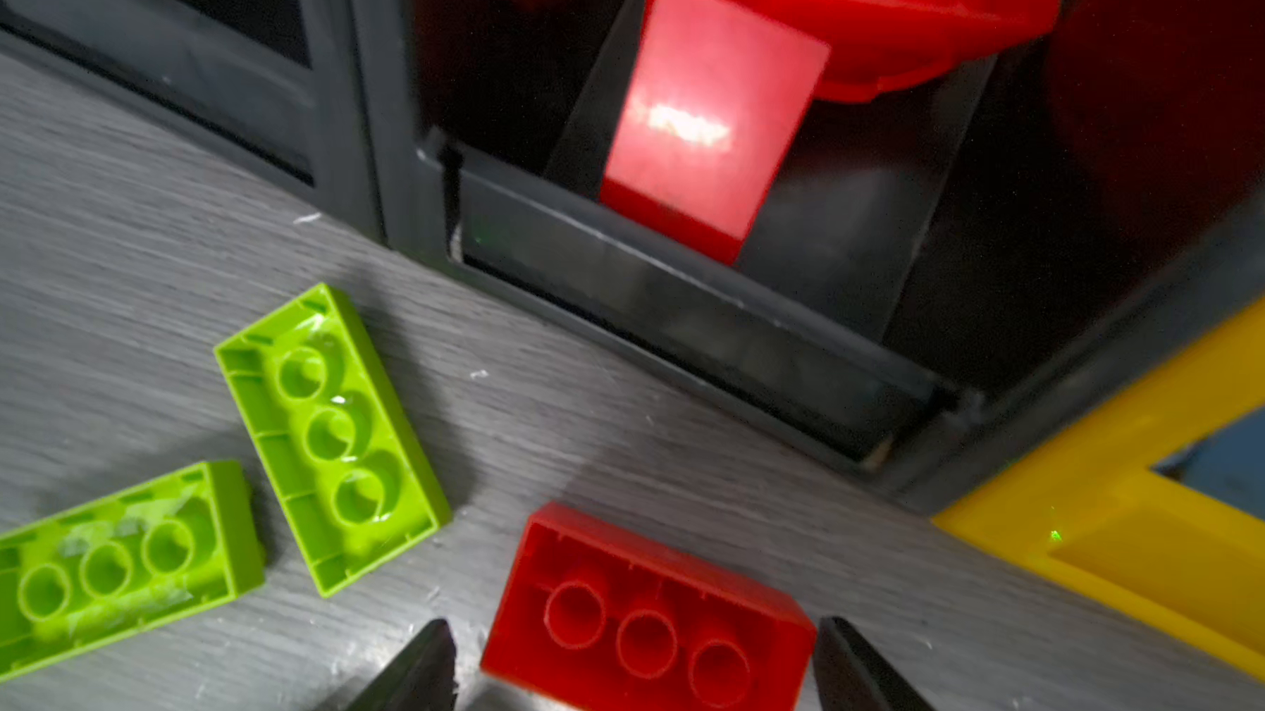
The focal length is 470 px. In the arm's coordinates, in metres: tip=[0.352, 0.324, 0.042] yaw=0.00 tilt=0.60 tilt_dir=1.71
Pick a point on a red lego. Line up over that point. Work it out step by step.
Red lego: pixel (645, 639)
Spot straight below the gripper: (636, 627)
Error right in the picture ≈ 0.002 m
Error up in the picture ≈ -0.003 m
Picture right, in the arm's axes = (cos(yaw), sin(yaw)) = (cos(0.00), sin(0.00)) = (1.000, 0.000)
Picture up, in the arm's axes = (-sin(yaw), cos(yaw)) = (0.000, 1.000)
Move = error right · picture right + error up · picture up = 0.002 · (1.000, 0.000) + (-0.003) · (0.000, 1.000) = (0.002, -0.003) m
Target = tip + move = (0.352, 0.324) + (0.002, -0.003) = (0.354, 0.321) m
Distance to move = √(0.002² + (-0.003)²) = 0.004 m
Lined up to begin with (within 0.02 m)? 0.004 < 0.02, so yes
